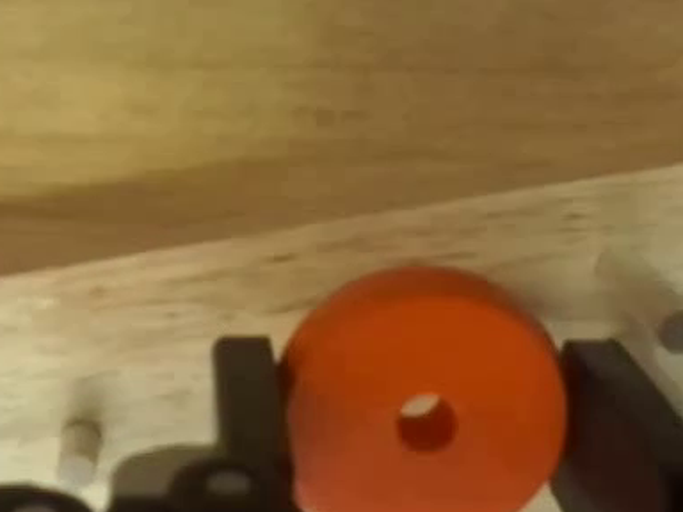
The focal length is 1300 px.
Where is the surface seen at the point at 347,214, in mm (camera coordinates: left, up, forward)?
(-1, 6, 194)

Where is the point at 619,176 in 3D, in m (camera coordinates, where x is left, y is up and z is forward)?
(-0.038, 0.011, 0.187)

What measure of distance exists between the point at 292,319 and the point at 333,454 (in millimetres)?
29

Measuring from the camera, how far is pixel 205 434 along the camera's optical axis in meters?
0.183

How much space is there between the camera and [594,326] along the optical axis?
189 millimetres

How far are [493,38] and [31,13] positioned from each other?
0.065 m

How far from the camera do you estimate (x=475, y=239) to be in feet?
0.609

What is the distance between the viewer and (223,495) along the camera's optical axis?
12.3cm

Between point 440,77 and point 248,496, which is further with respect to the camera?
point 440,77

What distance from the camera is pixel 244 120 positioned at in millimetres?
188

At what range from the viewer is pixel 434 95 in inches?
7.49

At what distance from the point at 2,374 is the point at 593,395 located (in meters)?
0.080

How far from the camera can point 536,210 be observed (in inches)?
7.32

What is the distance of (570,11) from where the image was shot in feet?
0.618

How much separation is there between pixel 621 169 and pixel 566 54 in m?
0.018

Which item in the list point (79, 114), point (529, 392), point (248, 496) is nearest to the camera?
point (248, 496)
